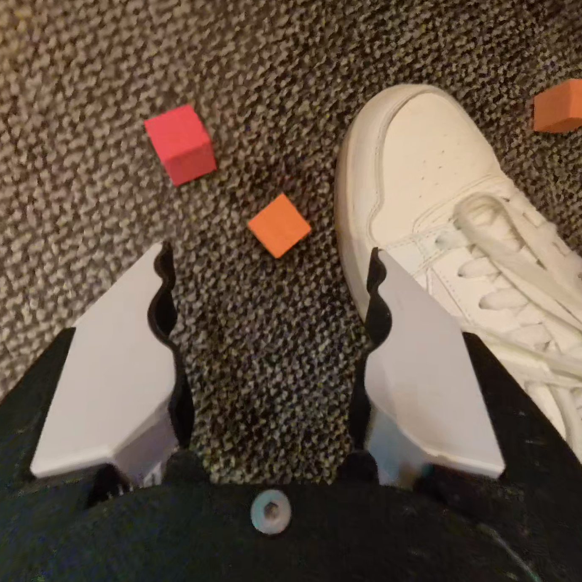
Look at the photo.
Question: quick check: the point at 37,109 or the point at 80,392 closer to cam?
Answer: The point at 80,392.

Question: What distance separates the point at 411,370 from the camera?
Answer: Roughly 80 millimetres.

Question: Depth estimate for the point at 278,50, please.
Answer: Roughly 201 millimetres.

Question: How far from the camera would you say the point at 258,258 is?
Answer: Roughly 209 millimetres.

